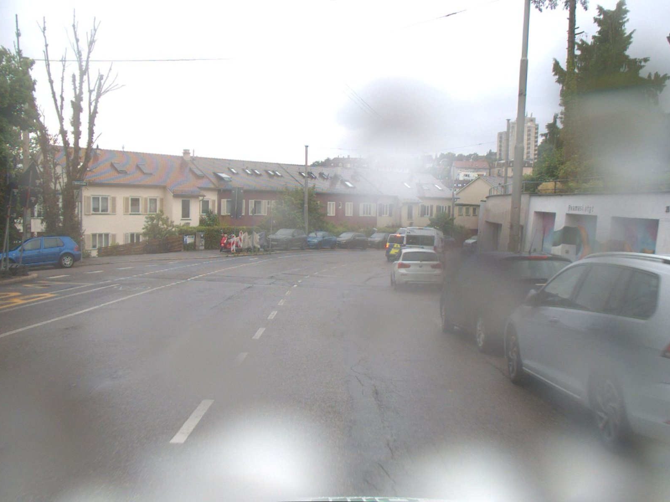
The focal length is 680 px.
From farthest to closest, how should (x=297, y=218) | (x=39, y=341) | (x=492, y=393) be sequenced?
1. (x=297, y=218)
2. (x=39, y=341)
3. (x=492, y=393)

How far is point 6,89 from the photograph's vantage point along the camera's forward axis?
1729 centimetres

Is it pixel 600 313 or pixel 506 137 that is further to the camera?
pixel 506 137

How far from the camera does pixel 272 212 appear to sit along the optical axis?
60.5 m

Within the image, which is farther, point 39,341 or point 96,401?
point 39,341

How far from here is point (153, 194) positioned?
193 ft

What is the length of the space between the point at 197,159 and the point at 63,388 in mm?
61877

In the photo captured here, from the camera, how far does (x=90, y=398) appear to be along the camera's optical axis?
21.6 feet

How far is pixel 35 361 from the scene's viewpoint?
328 inches

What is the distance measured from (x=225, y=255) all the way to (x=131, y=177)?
1986cm

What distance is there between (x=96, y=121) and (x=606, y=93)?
28431 mm

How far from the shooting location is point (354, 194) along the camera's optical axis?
3036 inches

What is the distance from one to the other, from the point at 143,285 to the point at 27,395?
44.7ft

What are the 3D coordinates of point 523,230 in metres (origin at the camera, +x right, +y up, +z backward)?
(6.81, 0.72, -24.46)

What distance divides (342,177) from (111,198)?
101 feet

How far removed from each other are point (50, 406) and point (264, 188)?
62100mm

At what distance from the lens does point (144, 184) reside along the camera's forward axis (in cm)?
5770

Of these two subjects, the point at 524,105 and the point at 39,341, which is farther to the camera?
the point at 524,105

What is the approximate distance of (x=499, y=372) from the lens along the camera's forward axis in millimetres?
8437

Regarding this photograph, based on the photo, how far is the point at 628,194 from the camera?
15.4 meters

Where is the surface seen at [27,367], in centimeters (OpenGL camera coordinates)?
(-367, -132, -805)

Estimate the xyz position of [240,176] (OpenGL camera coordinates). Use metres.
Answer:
(-9.47, 7.19, -67.95)

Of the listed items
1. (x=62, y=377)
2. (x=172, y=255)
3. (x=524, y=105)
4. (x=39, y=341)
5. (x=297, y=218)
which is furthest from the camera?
(x=297, y=218)
